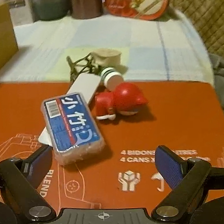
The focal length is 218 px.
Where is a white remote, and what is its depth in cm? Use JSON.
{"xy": [85, 85], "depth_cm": 34.2}
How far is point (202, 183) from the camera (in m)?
0.071
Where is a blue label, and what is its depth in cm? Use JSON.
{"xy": [73, 128], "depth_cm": 24.3}
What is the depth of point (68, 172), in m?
0.239
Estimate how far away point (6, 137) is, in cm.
28.9
